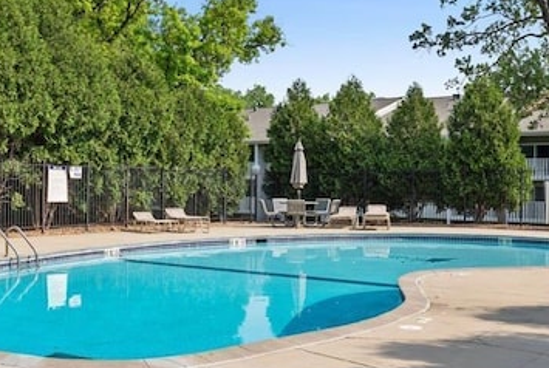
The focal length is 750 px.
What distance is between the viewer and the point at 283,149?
92.9 feet

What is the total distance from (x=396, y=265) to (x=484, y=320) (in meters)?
7.80

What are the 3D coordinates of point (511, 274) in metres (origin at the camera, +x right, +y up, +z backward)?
(3.55, -1.36, -11.73)

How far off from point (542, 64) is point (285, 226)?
11566 mm

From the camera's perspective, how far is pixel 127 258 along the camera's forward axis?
15892mm

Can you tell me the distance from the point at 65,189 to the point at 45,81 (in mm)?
2939

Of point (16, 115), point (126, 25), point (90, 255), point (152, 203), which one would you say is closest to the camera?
point (90, 255)

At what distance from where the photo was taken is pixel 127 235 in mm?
19539

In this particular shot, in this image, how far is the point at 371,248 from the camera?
753 inches

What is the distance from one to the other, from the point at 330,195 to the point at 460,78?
6.70 meters

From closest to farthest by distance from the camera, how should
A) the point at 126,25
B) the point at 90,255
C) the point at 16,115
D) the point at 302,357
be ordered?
1. the point at 302,357
2. the point at 90,255
3. the point at 16,115
4. the point at 126,25

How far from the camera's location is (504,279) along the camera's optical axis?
1117 cm

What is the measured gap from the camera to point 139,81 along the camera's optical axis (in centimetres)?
2335

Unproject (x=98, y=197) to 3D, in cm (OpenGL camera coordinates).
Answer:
(-515, -39, -2149)

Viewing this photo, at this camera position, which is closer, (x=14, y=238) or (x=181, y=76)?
(x=14, y=238)

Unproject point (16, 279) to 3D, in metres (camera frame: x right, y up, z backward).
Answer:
(-4.40, -1.62, -12.43)

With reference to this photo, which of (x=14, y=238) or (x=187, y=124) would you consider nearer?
(x=14, y=238)

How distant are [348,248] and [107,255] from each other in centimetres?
631

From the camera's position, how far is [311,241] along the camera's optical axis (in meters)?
20.1

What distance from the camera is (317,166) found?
27663 millimetres

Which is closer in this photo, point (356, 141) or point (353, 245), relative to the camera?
point (353, 245)

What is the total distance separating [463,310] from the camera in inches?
331

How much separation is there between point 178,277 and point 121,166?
911cm
